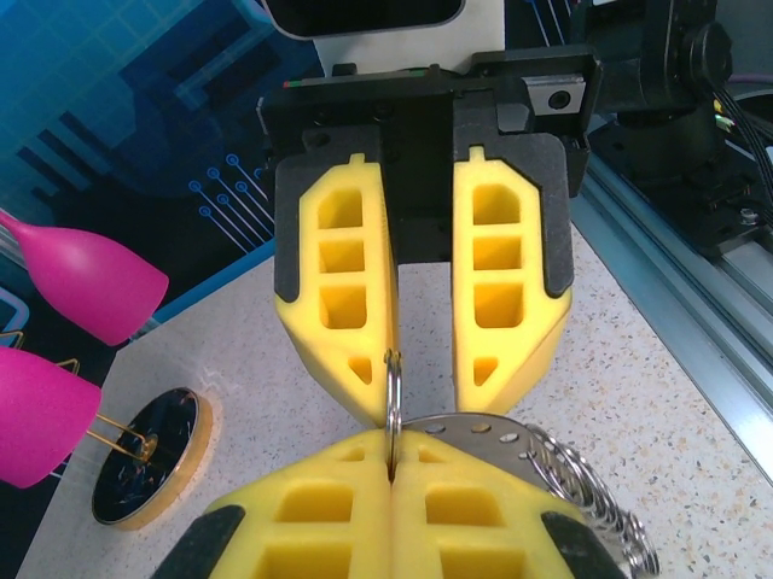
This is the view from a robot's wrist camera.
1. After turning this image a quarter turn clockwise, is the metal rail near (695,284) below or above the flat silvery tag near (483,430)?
below
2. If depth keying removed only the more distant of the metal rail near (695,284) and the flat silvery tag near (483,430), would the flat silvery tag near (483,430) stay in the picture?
yes
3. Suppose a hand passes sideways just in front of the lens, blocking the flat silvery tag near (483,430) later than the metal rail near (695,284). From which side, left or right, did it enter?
right
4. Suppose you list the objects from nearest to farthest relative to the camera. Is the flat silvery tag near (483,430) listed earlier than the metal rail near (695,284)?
yes
